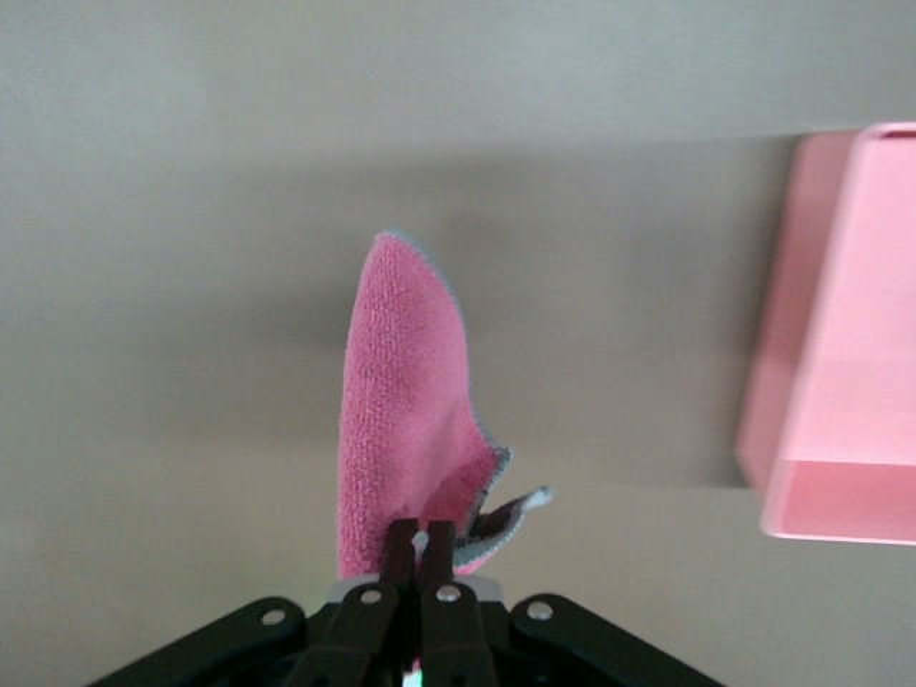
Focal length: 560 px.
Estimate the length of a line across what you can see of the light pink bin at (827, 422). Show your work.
Real size ≈ 31.7 cm
Opposite edges: (826, 133), (826, 538)
Size in the image = 538 - 133 = 405 px
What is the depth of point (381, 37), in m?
0.432
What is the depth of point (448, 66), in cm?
43.5
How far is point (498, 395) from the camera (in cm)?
54.6
